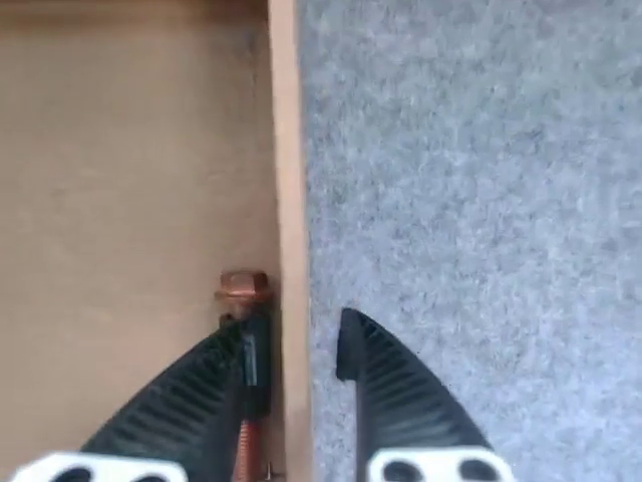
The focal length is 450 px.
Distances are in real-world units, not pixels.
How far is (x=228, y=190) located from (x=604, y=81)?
14.2cm

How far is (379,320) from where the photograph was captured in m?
0.17

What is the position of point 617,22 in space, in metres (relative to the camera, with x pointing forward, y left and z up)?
(0.163, -0.109, 0.076)

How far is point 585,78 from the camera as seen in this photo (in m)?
0.16

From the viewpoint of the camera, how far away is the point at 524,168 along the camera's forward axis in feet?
0.54

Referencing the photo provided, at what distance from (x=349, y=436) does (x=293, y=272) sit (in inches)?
3.43

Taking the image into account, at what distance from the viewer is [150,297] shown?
0.561ft

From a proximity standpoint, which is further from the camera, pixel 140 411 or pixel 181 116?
pixel 181 116

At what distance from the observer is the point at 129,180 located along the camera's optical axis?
17.0 centimetres

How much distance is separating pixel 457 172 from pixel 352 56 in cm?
5.7

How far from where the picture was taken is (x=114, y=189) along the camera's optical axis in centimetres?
17.0

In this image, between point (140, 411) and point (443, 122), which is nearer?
point (140, 411)

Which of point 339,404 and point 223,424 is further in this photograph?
point 339,404

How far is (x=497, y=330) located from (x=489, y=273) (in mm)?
21

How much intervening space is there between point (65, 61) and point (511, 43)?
163 mm

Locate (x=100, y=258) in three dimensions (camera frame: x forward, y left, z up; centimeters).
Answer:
(17.1, 8.0, -0.9)

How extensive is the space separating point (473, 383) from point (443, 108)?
10.1 centimetres

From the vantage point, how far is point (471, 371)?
0.550 feet

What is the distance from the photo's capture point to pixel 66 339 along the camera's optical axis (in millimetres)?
173

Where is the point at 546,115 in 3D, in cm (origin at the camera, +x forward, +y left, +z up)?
(16.5, -8.4, 4.3)

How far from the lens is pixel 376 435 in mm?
83
